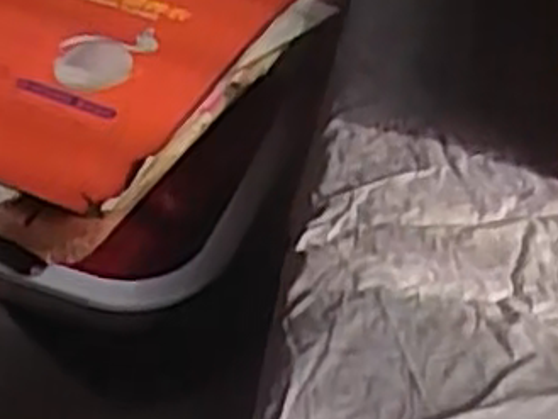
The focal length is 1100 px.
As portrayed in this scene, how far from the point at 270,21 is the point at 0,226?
0.767ft

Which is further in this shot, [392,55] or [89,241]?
[392,55]

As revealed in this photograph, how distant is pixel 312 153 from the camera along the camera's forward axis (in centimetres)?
62.5

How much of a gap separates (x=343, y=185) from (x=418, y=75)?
0.413 feet

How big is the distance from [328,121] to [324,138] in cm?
1.1

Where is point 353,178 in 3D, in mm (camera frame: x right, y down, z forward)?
(37, -16, 587)

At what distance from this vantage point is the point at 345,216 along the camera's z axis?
0.557 meters

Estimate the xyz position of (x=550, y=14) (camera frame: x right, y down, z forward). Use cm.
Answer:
(15.8, -11.6, 68.8)

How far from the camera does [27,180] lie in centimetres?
57.4

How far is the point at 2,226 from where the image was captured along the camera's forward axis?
574 millimetres

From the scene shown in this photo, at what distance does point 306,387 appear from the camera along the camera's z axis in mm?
479

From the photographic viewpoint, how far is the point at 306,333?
504mm

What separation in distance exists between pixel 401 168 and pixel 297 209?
57 millimetres

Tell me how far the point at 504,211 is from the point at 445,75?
0.124 m

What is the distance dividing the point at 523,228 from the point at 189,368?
218 millimetres

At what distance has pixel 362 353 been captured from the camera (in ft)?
1.612

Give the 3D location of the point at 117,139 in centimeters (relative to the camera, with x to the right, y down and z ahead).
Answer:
(-8.9, -3.8, 60.0)

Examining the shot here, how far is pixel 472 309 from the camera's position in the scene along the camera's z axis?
51.7 centimetres

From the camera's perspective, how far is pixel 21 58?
2.145ft
